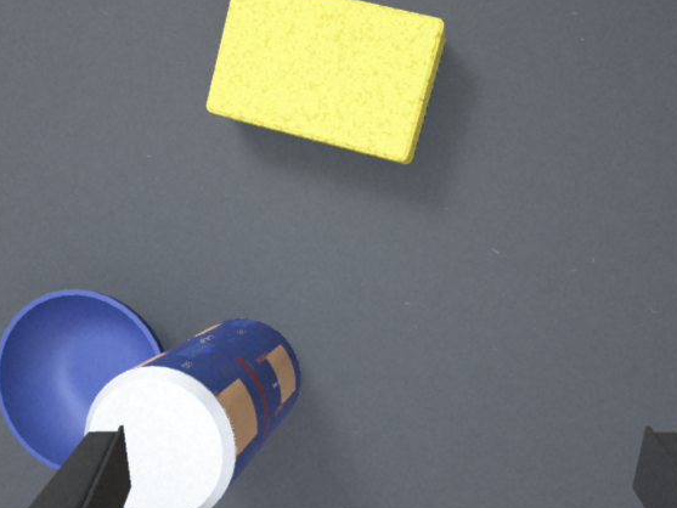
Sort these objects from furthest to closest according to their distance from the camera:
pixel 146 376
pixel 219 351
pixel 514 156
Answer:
1. pixel 514 156
2. pixel 219 351
3. pixel 146 376

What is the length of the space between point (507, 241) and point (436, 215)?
39 mm

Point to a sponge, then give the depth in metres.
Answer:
(327, 68), 0.332 metres

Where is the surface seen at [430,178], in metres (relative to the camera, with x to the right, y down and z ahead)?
(0.049, -0.040, 0.367)

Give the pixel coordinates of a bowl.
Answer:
(65,366)

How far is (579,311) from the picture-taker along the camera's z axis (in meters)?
0.360

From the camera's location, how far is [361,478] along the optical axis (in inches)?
15.26

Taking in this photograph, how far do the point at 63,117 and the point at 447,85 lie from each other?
222mm

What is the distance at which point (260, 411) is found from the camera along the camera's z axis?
1.013 ft

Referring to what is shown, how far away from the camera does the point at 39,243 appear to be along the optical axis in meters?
0.411

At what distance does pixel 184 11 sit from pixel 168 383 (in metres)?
0.218

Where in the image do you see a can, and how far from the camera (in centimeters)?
(198,416), 27.0 centimeters

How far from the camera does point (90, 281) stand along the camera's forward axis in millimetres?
407

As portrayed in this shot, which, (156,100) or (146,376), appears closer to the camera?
(146,376)

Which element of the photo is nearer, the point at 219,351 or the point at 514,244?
the point at 219,351

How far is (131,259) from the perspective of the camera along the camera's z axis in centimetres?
40.2

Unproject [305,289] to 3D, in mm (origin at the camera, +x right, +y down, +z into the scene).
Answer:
(-18, 20, 384)

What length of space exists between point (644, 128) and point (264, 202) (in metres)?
0.200

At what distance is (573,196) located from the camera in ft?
1.166

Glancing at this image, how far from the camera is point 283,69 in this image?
0.336m
